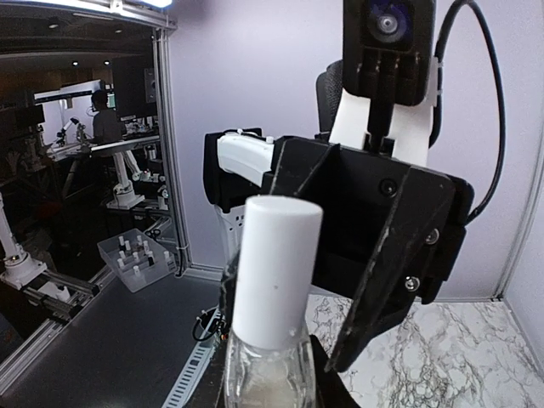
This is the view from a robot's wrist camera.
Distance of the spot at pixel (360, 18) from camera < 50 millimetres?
no
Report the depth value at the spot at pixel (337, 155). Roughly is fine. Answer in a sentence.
The camera's distance to the spot at pixel (337, 155) comes out to 118 millimetres.
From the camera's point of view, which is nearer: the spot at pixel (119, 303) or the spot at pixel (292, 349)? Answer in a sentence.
Of the two, the spot at pixel (119, 303) and the spot at pixel (292, 349), the one nearest the camera is the spot at pixel (292, 349).
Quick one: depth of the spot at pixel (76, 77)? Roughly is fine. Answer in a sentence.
The image puts the spot at pixel (76, 77) at a depth of 3471 millimetres.
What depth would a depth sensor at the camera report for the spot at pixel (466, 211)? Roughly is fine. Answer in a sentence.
The z-distance from the camera to the spot at pixel (466, 211) is 112 millimetres.
